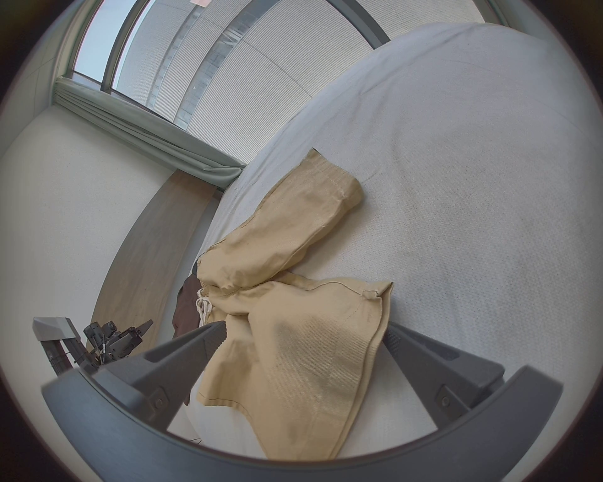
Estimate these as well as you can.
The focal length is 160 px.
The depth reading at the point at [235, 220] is 22 in.
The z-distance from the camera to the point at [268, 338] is 4 in.
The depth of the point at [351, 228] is 6 in.
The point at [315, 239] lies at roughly 7 in from the camera.
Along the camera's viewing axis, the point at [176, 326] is 18 in out.
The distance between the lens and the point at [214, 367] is 7 in.
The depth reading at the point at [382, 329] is 3 in.
